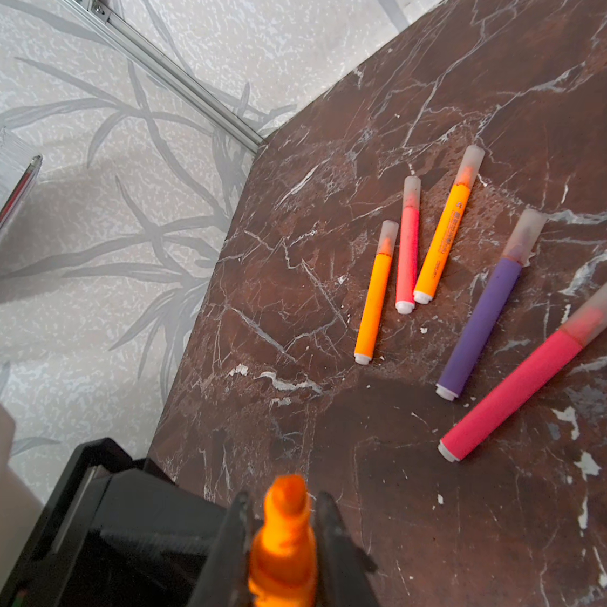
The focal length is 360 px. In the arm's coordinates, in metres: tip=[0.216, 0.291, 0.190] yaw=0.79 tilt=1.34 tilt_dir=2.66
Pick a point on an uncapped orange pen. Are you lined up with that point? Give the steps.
Uncapped orange pen: pixel (283, 539)
Going straight down, the gripper lands at: (273, 508)
Gap right in the image ≈ 0.023 m
Gap up in the image ≈ -0.011 m
Image right, in the arm's axes = (cos(yaw), sin(yaw)) = (cos(0.79), sin(0.79)) = (0.704, 0.710)
Image up, in the arm's axes = (-sin(yaw), cos(yaw)) = (-0.710, 0.704)
Move = gap right · image right + gap up · image up = 0.023 · (0.704, 0.710) + (-0.011) · (-0.710, 0.704) = (0.024, 0.009) m
Target = tip + move = (0.216, 0.291) + (0.024, 0.009) = (0.240, 0.300) m
Length of the move = √(0.024² + 0.009²) = 0.026 m
Lined up (within 0.02 m)? 0.026 ≥ 0.02, so no
